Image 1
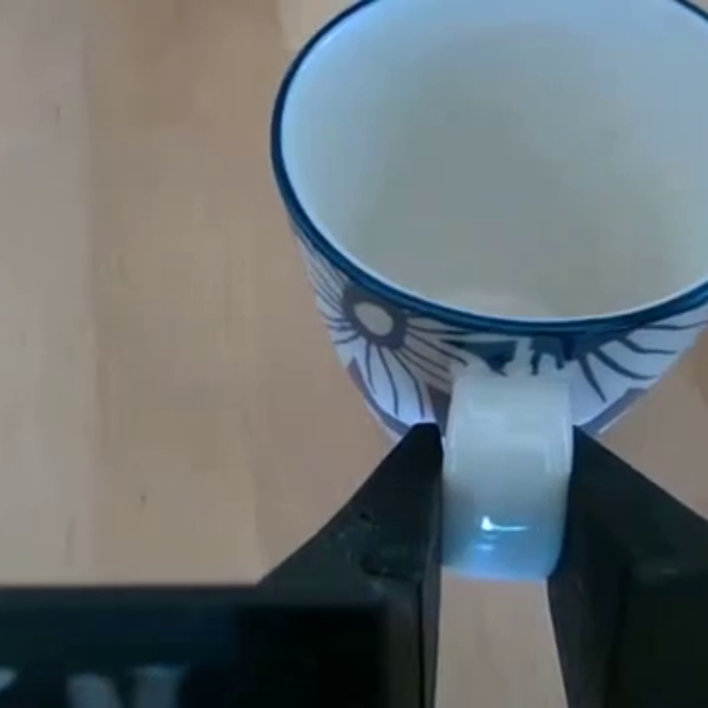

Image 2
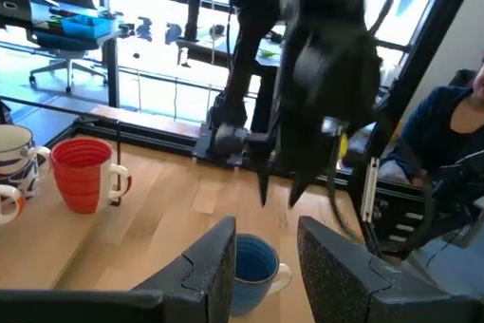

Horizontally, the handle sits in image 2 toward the left.
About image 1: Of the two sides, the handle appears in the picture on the right.
